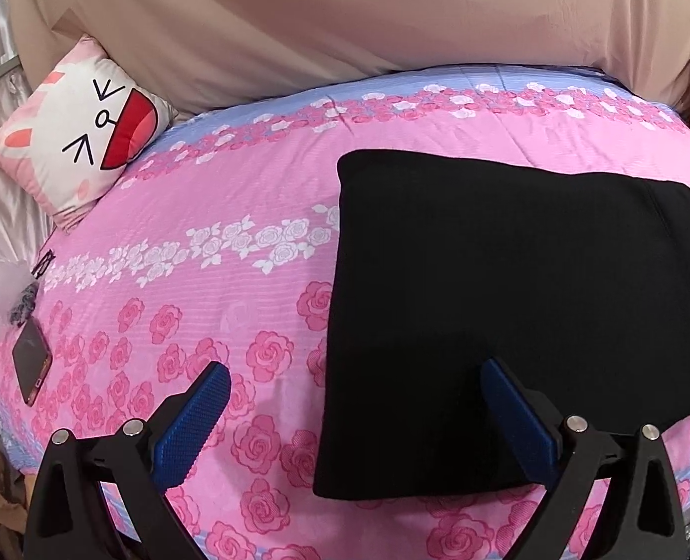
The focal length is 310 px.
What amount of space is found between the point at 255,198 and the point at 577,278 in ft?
0.969

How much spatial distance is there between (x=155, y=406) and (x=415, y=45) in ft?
1.930

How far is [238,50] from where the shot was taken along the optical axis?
1.370ft

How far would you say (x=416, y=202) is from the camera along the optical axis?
194mm

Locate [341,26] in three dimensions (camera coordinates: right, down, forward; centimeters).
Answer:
(-0.9, -40.5, 37.0)

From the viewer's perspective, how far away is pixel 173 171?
425mm

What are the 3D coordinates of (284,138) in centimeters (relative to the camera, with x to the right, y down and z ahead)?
(-8.6, -19.8, 39.4)

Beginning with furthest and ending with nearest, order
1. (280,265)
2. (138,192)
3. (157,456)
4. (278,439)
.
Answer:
(138,192) → (280,265) → (278,439) → (157,456)

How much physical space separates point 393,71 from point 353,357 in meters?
0.542

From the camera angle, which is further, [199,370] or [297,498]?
[199,370]

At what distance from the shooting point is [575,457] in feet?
0.163

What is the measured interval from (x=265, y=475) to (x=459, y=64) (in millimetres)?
657

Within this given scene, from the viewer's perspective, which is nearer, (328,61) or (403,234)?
(403,234)

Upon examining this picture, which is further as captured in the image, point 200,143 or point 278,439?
point 200,143

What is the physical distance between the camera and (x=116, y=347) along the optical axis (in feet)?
0.724

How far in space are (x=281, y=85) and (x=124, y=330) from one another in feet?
1.663

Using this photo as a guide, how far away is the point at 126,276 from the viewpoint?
280mm

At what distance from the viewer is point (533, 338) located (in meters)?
0.134

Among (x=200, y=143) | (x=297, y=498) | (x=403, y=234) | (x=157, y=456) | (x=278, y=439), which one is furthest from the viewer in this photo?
(x=200, y=143)

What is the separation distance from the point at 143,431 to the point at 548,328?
17.7cm

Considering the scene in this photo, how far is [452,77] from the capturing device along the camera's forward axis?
0.439 metres

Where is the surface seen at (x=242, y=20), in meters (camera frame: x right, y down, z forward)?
(-0.178, -0.438, 0.360)

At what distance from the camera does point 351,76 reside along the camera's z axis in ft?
1.582
